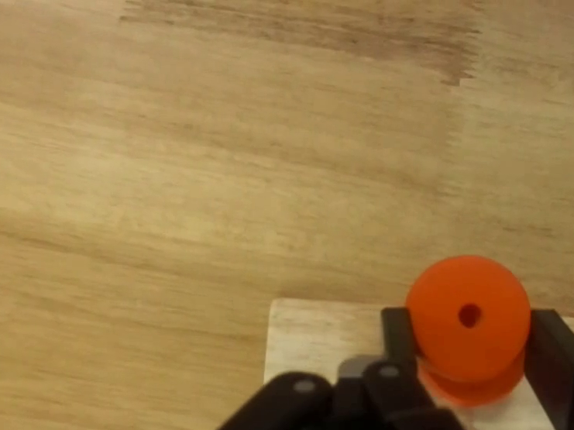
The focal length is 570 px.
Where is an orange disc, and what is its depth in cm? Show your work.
Position in the image: (468, 307)
Edges: (457, 256), (488, 402)
Apparent span = √((488 - 457)² + (402 - 256)²) = 149 px
Physical span ≈ 4.5 cm
Distance = focal length · physical span / apparent span = 570 · 4.5 / 149 = 17.2 cm
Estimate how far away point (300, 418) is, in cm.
10.8
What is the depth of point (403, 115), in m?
0.216
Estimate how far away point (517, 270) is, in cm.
21.0
